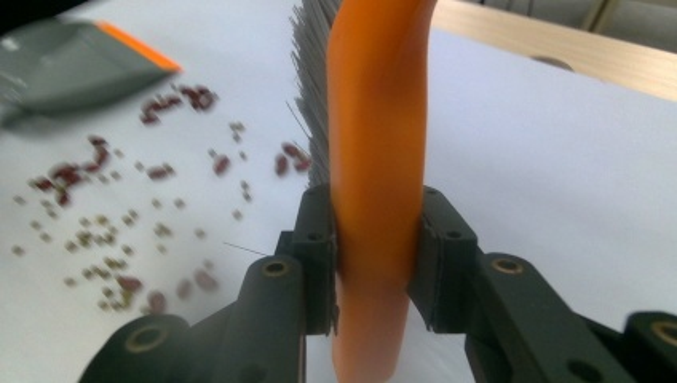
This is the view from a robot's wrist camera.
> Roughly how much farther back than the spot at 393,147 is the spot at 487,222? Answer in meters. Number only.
0.138
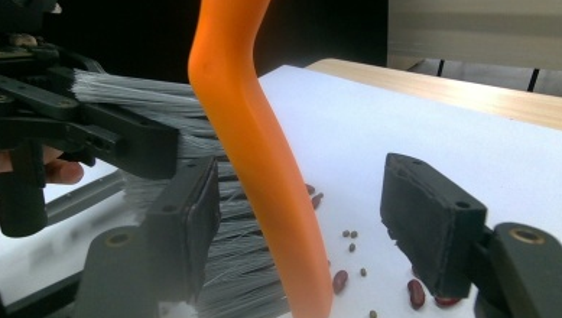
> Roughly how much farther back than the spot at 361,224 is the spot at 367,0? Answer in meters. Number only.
0.906
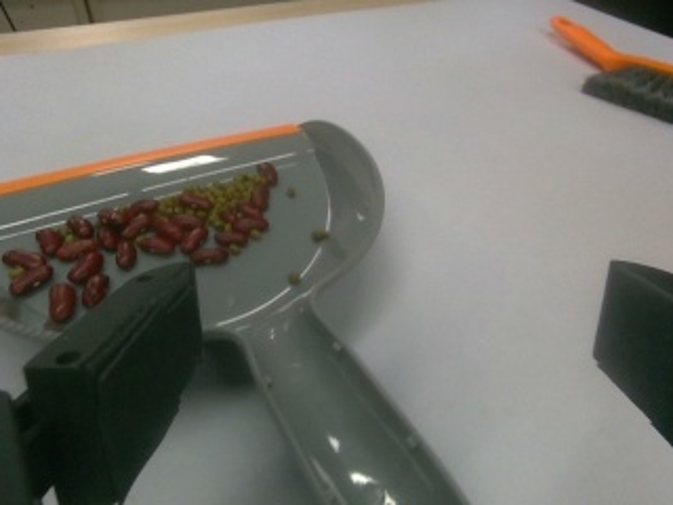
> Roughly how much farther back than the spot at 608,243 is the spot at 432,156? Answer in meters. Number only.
0.044
